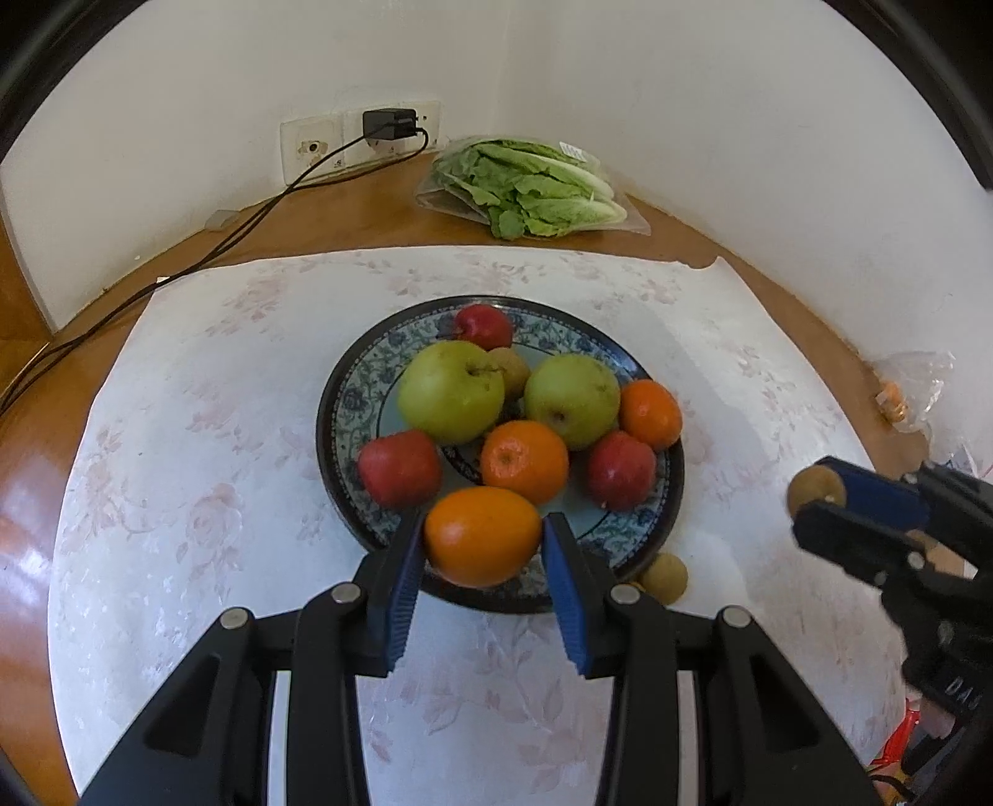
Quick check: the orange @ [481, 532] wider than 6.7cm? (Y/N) N.
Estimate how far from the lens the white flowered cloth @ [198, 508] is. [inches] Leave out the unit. 5.4
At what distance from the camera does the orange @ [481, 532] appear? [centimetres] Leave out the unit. 10.3
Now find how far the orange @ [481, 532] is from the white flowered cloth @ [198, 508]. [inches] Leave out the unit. 5.3
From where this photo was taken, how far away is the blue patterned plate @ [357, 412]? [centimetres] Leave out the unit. 16.9
